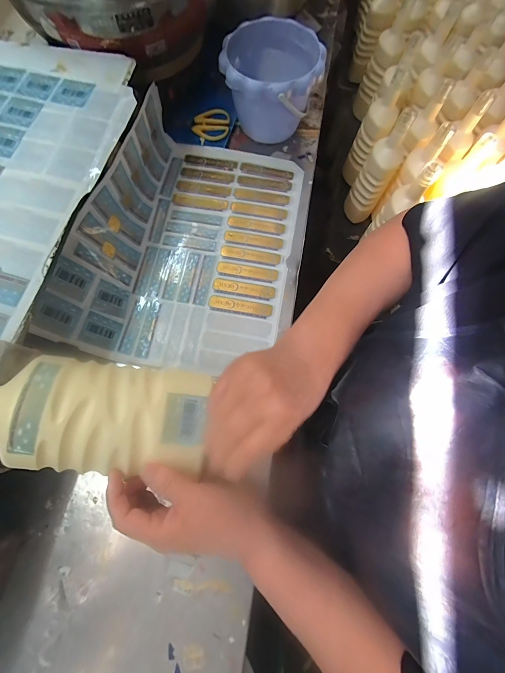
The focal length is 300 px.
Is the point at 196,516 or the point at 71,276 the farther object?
the point at 71,276

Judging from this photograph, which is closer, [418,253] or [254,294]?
[418,253]

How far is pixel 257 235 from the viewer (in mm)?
484

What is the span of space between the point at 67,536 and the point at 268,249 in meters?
0.473

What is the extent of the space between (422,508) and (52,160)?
513 millimetres

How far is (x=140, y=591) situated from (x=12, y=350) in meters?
0.306

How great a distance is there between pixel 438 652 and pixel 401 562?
0.207 ft

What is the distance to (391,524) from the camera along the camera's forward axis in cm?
22.2

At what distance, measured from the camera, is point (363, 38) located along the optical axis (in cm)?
88.6

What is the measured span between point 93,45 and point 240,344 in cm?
44.8

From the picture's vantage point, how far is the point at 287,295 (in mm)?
455

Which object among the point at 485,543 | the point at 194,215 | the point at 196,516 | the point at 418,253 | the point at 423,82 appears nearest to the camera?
the point at 485,543

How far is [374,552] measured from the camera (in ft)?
0.771

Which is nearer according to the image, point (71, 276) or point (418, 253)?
point (418, 253)

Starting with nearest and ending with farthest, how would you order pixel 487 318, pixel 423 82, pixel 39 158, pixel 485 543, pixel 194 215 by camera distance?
pixel 485 543 < pixel 487 318 < pixel 39 158 < pixel 194 215 < pixel 423 82

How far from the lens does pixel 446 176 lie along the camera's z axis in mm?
680

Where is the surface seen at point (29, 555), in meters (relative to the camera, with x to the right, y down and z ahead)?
(-0.269, 0.265, 0.359)

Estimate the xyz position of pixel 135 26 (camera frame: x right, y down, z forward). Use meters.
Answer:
(-0.152, -0.404, 0.396)

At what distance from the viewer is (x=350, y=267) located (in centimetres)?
32.5

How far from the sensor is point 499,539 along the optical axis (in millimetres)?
156

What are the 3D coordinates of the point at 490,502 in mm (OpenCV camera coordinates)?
(136, 95, 168)

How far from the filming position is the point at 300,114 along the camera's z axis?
0.485 m

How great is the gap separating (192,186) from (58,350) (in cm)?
33.5
